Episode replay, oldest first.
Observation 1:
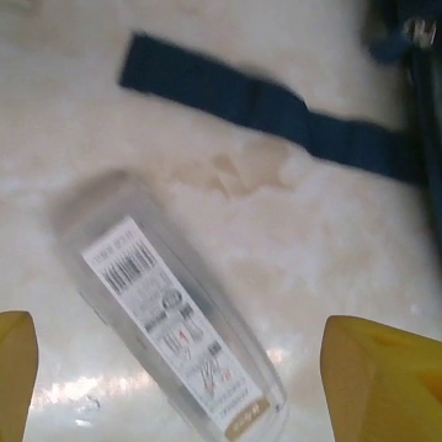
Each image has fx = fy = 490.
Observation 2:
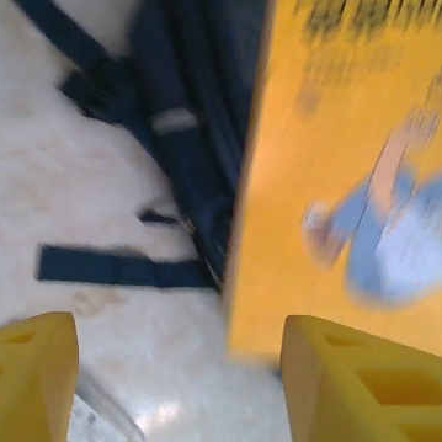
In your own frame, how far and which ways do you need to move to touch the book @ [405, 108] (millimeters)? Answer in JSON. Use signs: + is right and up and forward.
{"right_mm": 83, "up_mm": 11, "forward_mm": 100}

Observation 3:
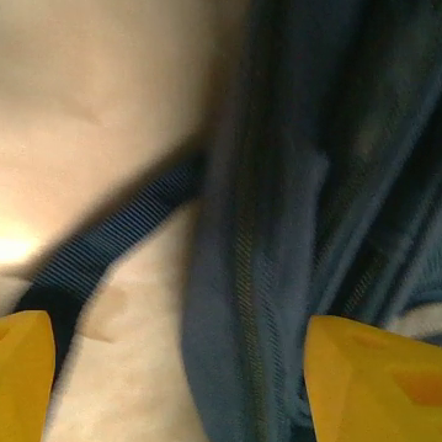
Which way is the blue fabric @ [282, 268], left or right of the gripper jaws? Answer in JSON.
{"value": "right"}

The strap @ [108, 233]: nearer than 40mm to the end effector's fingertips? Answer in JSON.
{"value": false}

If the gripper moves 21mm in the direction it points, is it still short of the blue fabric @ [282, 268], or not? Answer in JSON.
{"value": true}

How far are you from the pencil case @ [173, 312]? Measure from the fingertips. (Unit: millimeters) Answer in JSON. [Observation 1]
{"value_mm": 107}

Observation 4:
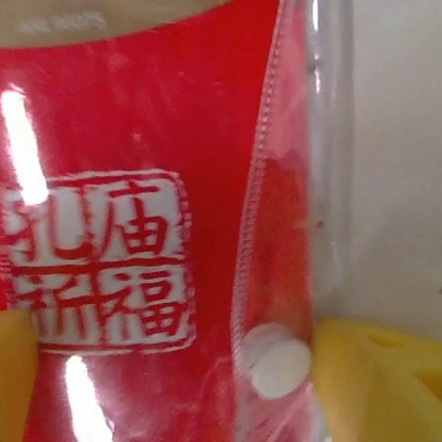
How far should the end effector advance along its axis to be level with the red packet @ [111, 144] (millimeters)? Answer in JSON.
{"value_mm": 6}

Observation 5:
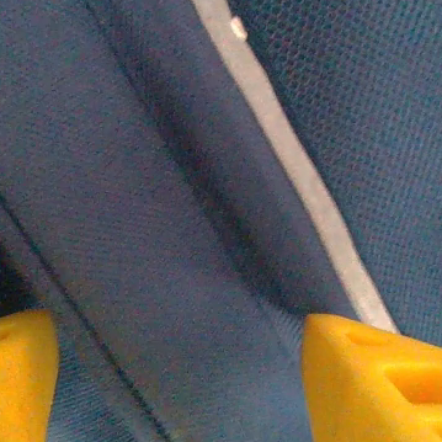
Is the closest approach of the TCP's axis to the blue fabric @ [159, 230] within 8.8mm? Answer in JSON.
{"value": false}

